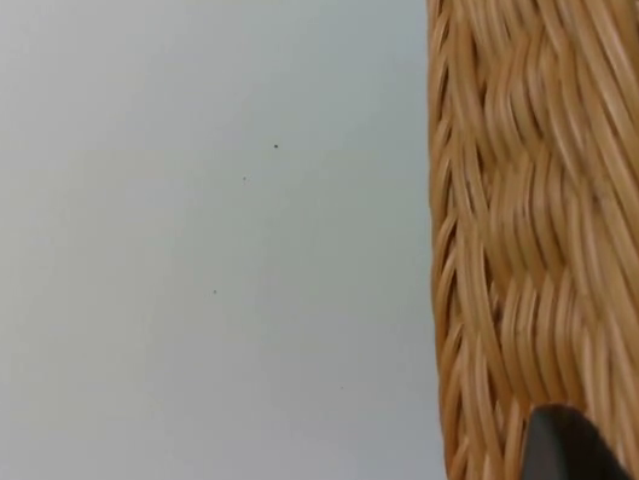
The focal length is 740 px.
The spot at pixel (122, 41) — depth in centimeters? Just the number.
31.8
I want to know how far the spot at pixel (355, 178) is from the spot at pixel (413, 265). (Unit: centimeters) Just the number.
4.9
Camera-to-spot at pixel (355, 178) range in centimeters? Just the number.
34.7
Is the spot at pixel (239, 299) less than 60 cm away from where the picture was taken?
Yes
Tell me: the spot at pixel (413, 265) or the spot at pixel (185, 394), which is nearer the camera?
spot at pixel (185, 394)
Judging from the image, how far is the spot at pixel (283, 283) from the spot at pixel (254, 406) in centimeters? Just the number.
5.3
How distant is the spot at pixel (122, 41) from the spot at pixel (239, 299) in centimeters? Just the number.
11.9
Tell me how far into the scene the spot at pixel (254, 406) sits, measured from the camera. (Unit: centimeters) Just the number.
30.5
